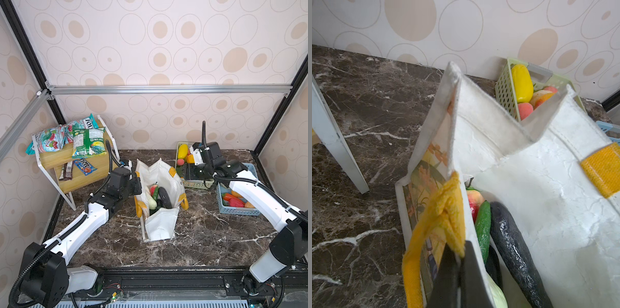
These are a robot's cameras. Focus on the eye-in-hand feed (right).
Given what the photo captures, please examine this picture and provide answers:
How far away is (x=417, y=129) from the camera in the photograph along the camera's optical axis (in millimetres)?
350

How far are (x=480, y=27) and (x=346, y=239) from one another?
47.4 cm

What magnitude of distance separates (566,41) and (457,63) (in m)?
0.299

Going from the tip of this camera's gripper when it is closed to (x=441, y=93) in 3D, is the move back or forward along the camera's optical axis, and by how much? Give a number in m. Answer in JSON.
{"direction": "forward", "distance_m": 0.022}

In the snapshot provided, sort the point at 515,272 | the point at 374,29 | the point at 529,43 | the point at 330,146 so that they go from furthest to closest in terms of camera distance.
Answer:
the point at 529,43 → the point at 374,29 → the point at 515,272 → the point at 330,146

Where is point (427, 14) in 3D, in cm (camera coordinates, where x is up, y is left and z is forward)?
(28.0, 8.5, 36.5)

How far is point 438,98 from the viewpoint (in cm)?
11.9

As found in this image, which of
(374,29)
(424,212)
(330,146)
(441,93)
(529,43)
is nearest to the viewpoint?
(424,212)

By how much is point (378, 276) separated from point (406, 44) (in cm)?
44.1

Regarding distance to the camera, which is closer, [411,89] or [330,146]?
[330,146]

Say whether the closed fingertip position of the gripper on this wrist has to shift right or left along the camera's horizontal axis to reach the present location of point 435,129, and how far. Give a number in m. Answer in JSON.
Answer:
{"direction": "left", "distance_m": 0.018}

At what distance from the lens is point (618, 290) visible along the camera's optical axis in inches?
7.12

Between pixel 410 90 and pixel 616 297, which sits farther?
pixel 410 90

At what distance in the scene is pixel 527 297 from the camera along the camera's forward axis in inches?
8.85

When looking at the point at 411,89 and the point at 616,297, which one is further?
the point at 411,89

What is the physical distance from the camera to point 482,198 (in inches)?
10.51

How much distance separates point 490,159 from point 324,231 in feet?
0.820

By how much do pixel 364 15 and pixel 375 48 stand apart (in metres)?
0.064

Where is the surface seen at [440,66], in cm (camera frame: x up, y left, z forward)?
(22.4, 7.1, 46.8)

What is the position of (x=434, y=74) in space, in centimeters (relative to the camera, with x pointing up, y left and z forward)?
(19.0, 8.1, 43.7)

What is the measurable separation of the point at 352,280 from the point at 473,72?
19.84 inches

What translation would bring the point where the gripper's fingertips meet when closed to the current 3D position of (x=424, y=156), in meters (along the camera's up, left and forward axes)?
(0.049, 0.034, 0.065)

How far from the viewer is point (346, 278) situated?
0.704 ft

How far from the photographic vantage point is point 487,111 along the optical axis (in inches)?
4.74

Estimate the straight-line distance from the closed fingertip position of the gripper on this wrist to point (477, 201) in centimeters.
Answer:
16.6

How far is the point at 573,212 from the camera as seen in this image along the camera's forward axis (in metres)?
0.201

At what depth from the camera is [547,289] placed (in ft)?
0.767
